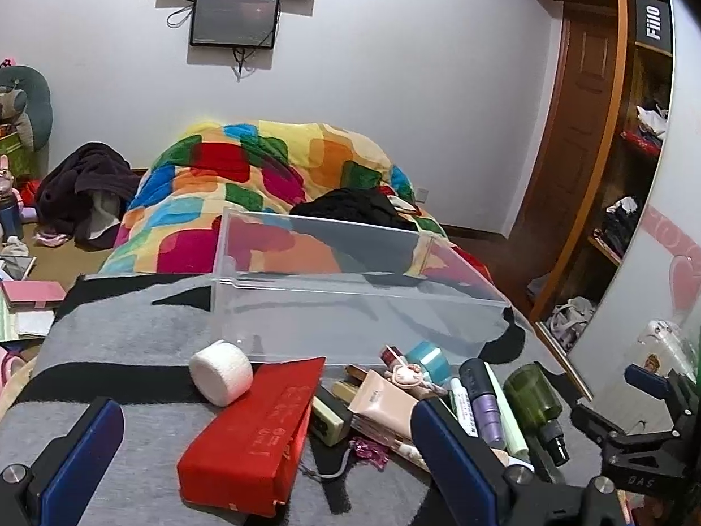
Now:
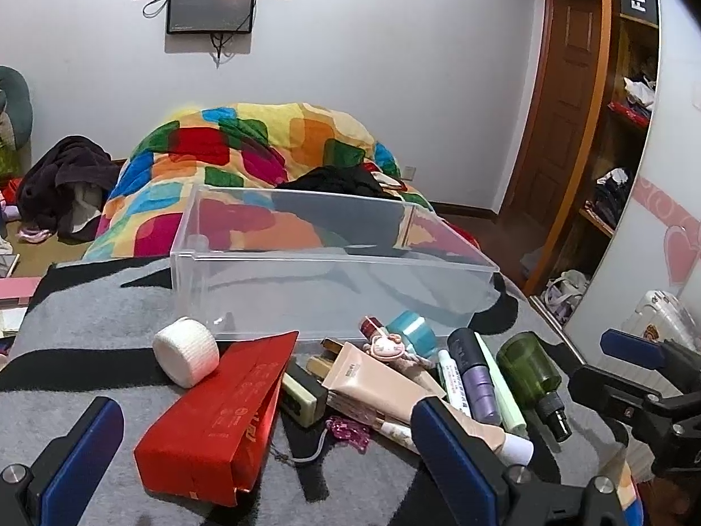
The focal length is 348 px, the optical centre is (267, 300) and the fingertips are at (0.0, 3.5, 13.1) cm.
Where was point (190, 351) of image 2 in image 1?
[228, 373]
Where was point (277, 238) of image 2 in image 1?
[296, 260]
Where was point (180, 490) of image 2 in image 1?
[219, 502]
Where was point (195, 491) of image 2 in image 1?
[234, 503]
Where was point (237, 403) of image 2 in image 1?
[273, 424]
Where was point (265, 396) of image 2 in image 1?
[300, 418]
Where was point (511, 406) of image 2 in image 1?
[515, 433]
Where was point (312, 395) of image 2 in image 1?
[339, 418]
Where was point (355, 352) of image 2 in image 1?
[378, 379]
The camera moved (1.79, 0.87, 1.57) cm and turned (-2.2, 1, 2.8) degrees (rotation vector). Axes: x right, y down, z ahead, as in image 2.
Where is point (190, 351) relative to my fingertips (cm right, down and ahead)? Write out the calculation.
Same point in image 1: (228, 373)
Lens distortion: small
With the camera's turn undone = (228, 373) rotated by (2.2, -1, -2.8) degrees = (225, 361)
Shift in x = 225 - 190 = 35 px
Pixels from centre = 225 - 267 = -42 px
Depth = (focal length × move right - pixels from centre × move ahead) / shift = (348 × 1.79 - (-42) × 1.57) / 35 = (622.92 - (-65.94)) / 35 = 688.86 / 35 = 19.7 cm
Right of the camera = (x - centre x) × depth / focal length = (190 - 267) × 19.7 / 348 = -4.4 cm
Down from the camera = (y - centre y) × depth / focal length = (351 - 300) × 19.7 / 348 = 2.9 cm
Offset = (right, down, depth) - fingertips = (-4.4, 2.9, 19.7) - (0.0, 3.5, 13.1) = (-4.4, -0.6, 6.6) cm
Between the fingers? no
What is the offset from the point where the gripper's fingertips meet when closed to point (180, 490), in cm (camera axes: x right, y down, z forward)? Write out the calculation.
Same point in image 1: (219, 502)
Lens distortion: too large to triangulate
Estimated depth ≈ 13.7 cm
Right of the camera ≈ -4.0 cm
Down from the camera ≈ 8.6 cm
Offset = (right, down, depth) - fingertips = (-4.0, 8.6, 13.7) - (0.0, 3.5, 13.1) = (-4.0, 5.1, 0.6) cm
Between the fingers? no
